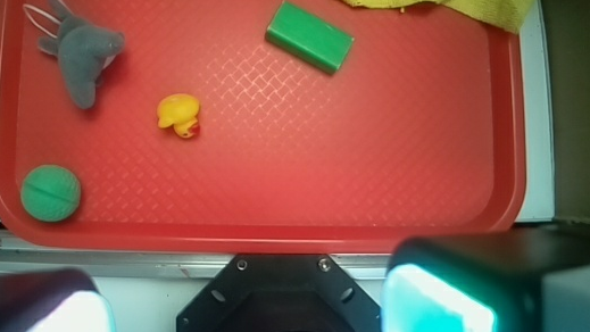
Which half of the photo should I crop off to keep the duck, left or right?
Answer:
Right.
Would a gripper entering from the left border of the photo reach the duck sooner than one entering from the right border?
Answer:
Yes.
